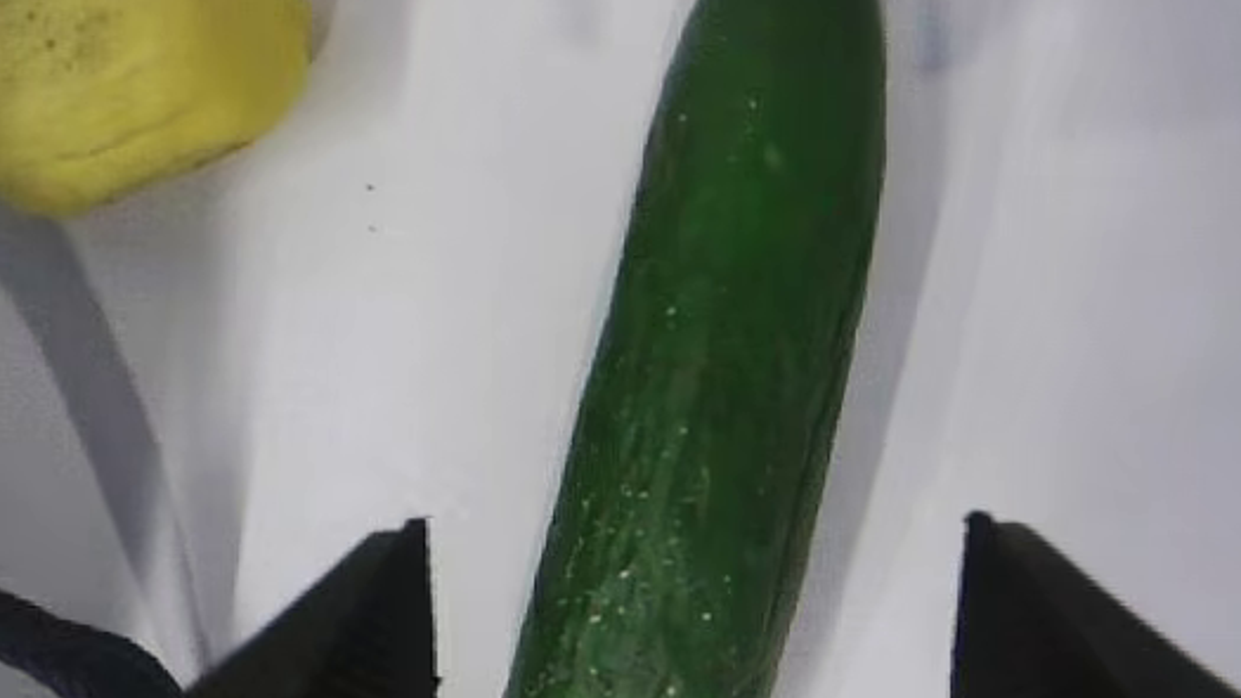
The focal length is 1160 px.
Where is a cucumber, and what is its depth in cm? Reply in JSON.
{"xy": [677, 547], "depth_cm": 18.9}
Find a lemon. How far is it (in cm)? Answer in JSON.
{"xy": [124, 36], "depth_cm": 17.8}
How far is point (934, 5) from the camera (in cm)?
20.9
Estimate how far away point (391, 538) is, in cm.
11.2
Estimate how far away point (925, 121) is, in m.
0.212
